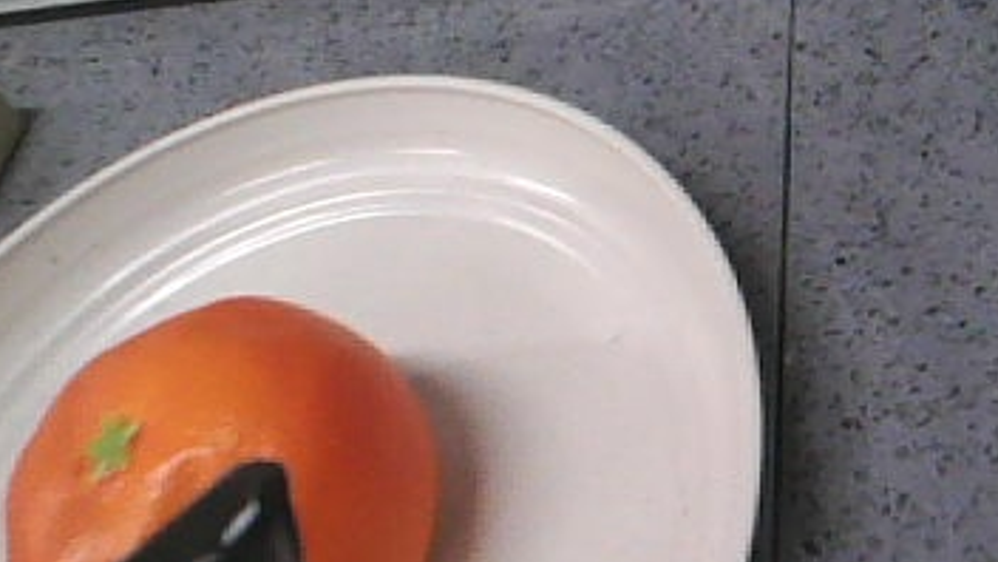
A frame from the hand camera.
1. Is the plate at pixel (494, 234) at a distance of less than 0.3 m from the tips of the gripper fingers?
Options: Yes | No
Yes
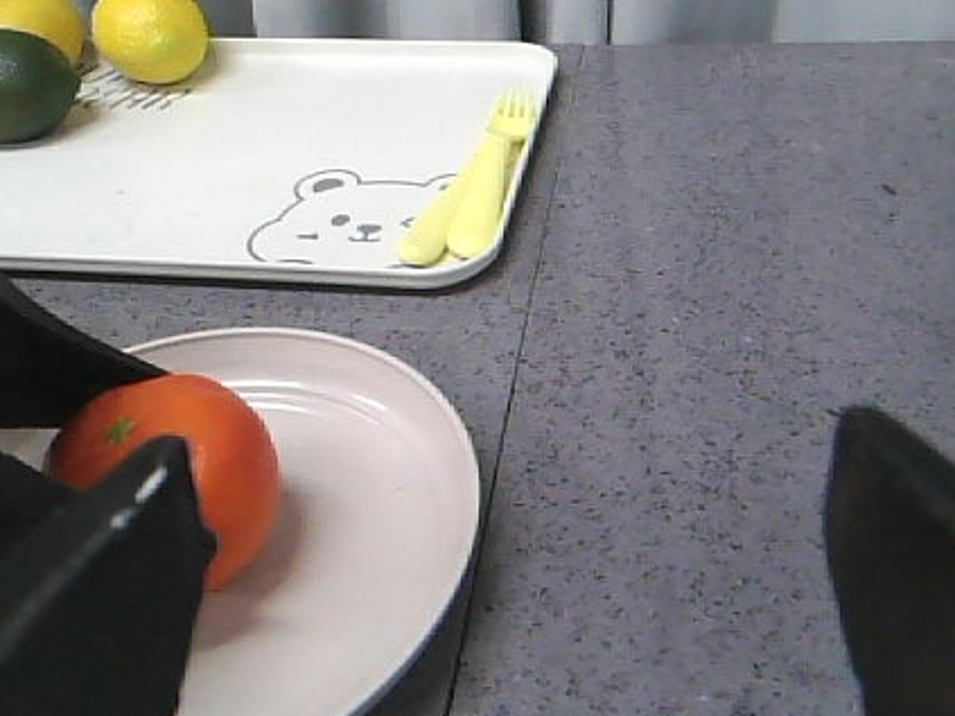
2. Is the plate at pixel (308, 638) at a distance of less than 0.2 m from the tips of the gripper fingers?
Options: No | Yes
No
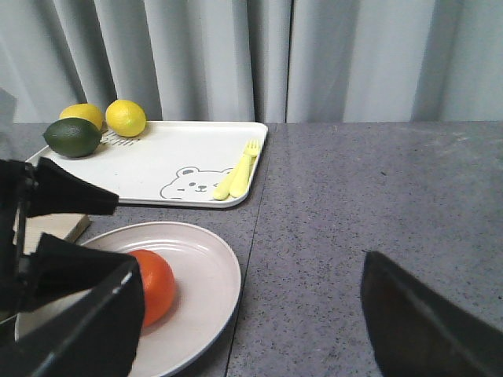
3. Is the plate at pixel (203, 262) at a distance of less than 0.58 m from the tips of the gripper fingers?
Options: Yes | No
Yes
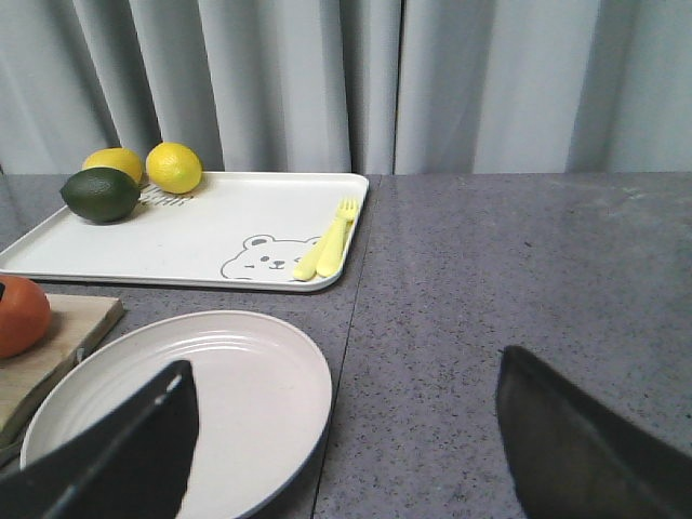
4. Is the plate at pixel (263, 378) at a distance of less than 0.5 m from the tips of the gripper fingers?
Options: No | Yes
Yes
